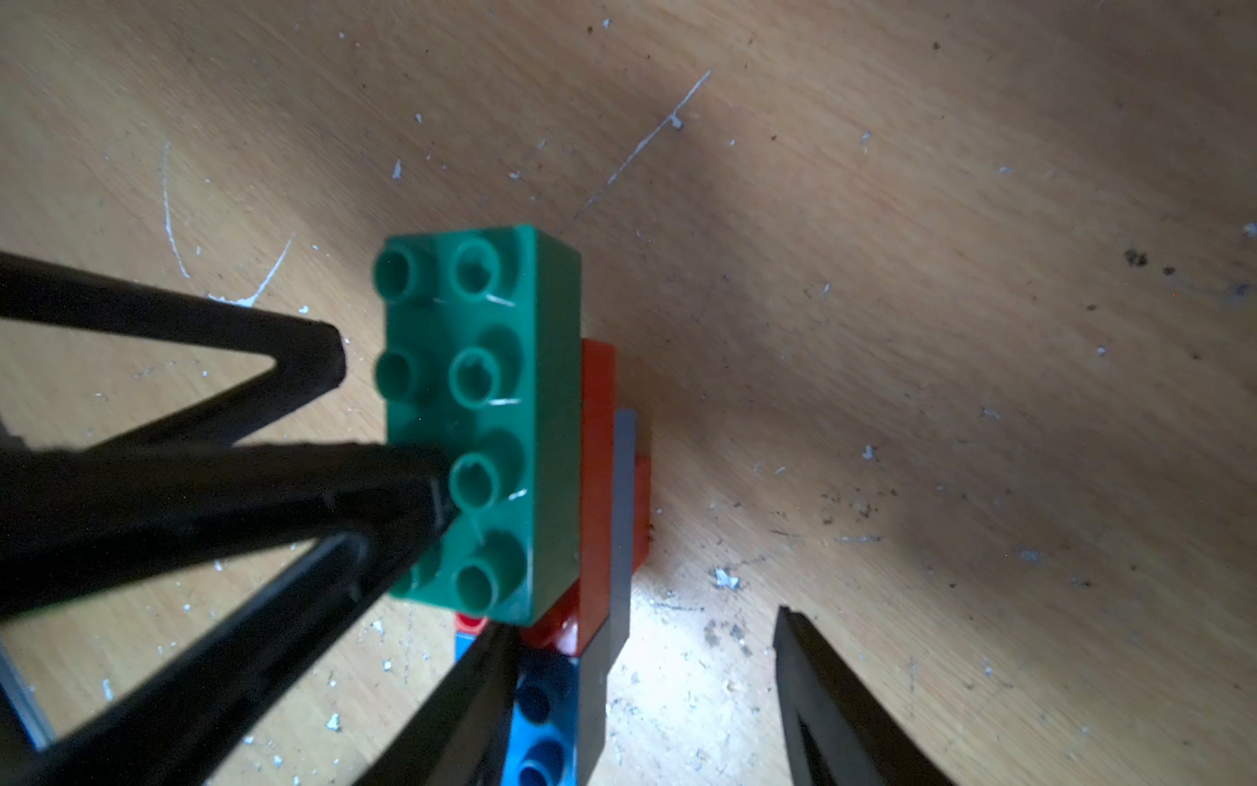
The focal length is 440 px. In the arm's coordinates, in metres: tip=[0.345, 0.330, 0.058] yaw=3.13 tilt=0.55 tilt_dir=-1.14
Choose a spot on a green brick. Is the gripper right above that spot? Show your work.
Green brick: pixel (478, 367)
Where the gripper would land: (673, 562)
Offset right in the picture ≈ -0.021 m
Offset up in the picture ≈ 0.054 m
Picture right, in the arm's axes = (cos(yaw), sin(yaw)) = (cos(3.13), sin(3.13)) = (-1.000, 0.012)
Picture up, in the arm's axes = (-sin(yaw), cos(yaw)) = (-0.012, -1.000)
Move = offset right × picture right + offset up × picture up = -0.021 × (-1.000, 0.012) + 0.054 × (-0.012, -1.000) = (0.020, -0.054) m
Target = tip + move = (0.345, 0.330) + (0.020, -0.054) = (0.365, 0.276) m
Length of the move = √(0.020² + (-0.054)²) = 0.058 m
Lined up (within 0.02 m)? 0.058 ≥ 0.02, so no
